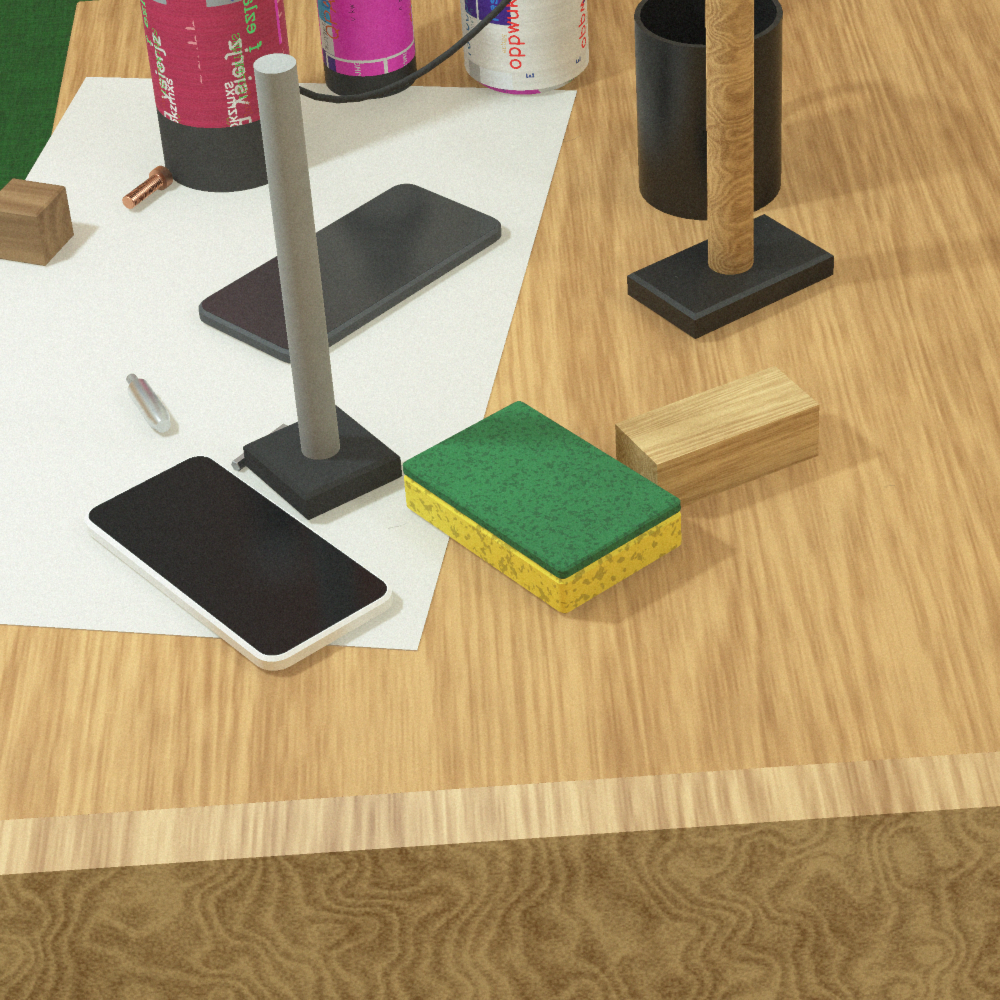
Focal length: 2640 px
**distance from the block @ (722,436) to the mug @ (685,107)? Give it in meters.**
0.24 m

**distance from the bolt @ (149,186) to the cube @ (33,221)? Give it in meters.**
0.08 m

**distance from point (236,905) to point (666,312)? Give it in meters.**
0.68 m

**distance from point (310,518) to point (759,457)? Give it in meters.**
0.21 m

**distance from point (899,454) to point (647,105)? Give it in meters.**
0.26 m

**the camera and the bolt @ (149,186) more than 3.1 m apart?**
No

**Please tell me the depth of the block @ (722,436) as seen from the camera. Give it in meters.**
1.19 m

